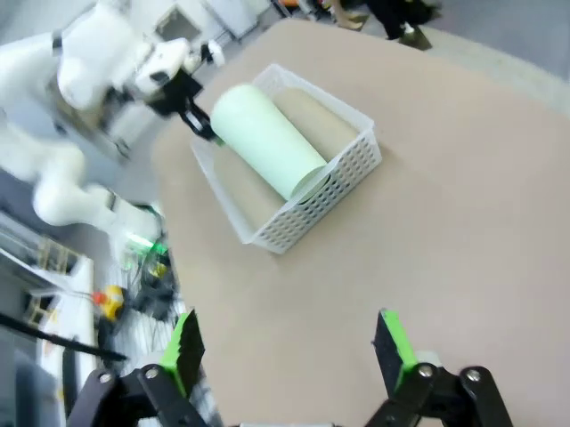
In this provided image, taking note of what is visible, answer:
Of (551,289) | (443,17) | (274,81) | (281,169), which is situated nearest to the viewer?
(551,289)

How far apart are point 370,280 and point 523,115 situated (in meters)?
0.289

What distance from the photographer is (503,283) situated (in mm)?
261

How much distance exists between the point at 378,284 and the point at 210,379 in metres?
0.268

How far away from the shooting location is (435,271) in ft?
1.017

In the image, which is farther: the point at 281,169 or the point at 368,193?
the point at 368,193

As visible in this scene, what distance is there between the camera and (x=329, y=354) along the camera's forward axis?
337 millimetres

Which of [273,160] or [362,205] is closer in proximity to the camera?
[273,160]

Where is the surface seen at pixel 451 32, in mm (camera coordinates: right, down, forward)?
(1090, -1265, 1669)

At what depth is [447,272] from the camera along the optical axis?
0.302 m

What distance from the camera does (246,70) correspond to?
81.1 cm

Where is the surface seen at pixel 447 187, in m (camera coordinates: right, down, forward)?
(0.187, -0.043, 0.343)

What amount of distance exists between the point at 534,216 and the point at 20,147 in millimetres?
1000

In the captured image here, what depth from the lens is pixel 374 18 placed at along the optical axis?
7.282 feet

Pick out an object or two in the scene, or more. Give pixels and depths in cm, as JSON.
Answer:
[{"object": "mint cup", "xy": [268, 137], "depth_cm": 36.9}, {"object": "basket", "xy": [352, 164], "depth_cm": 38.1}]

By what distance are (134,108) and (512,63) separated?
4.042 metres

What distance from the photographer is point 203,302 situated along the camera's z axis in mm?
491

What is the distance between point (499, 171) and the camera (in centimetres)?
31.0
